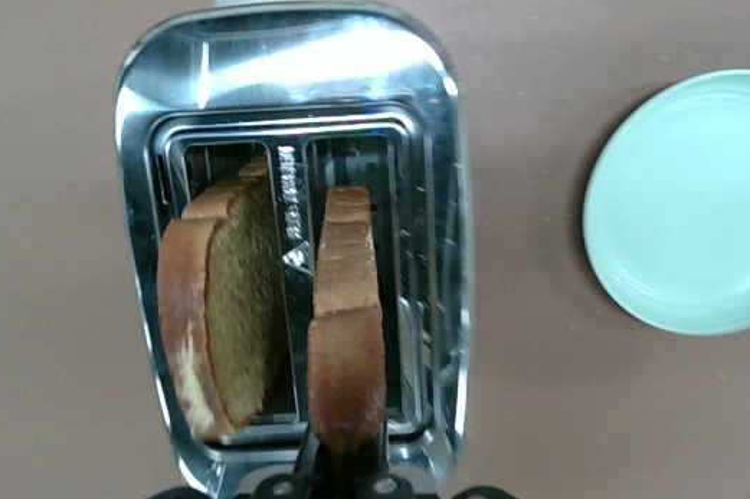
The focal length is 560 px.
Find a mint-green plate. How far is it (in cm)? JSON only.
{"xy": [711, 219], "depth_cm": 42.9}
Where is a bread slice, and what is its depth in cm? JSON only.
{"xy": [219, 269], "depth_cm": 22.5}
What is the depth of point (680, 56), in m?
0.403
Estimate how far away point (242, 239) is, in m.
0.251
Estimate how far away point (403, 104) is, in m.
0.231
